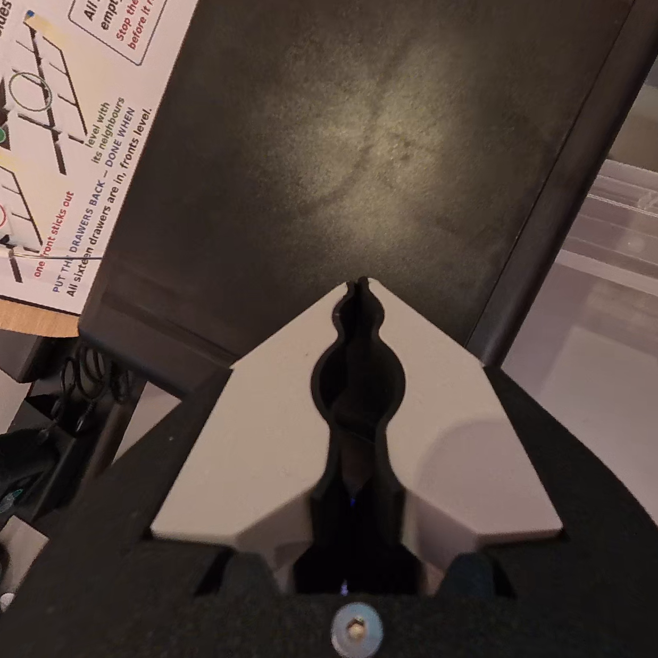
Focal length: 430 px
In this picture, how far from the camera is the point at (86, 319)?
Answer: 190 millimetres
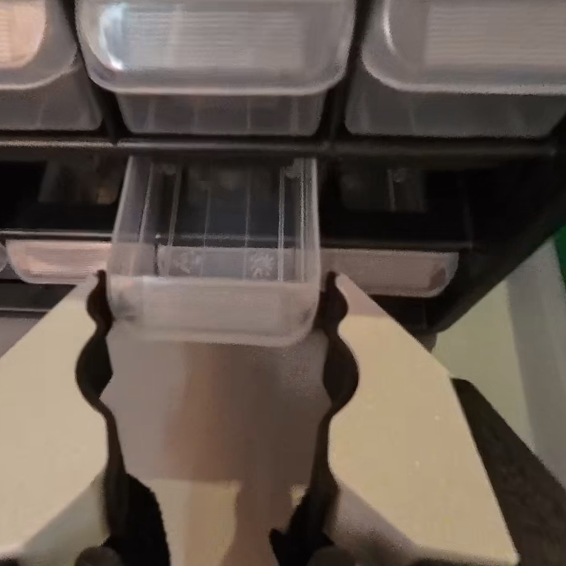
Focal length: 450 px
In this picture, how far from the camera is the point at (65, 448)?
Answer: 69 millimetres
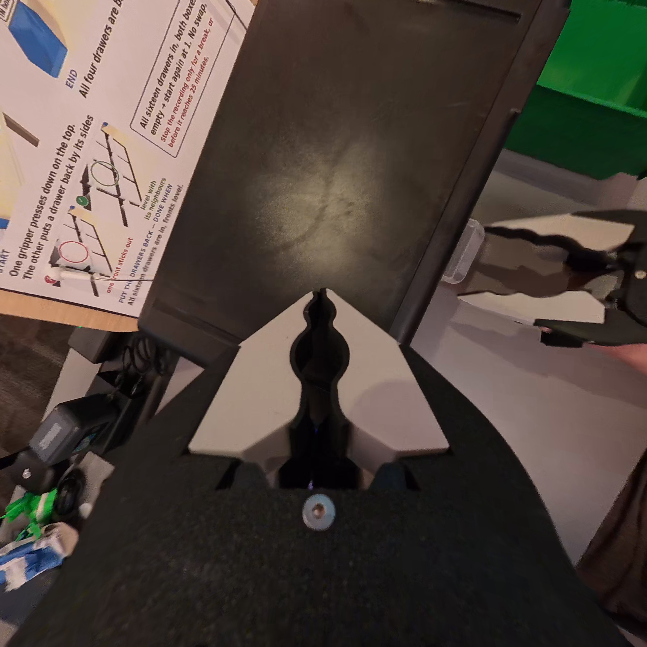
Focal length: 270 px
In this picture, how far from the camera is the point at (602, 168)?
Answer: 294 millimetres
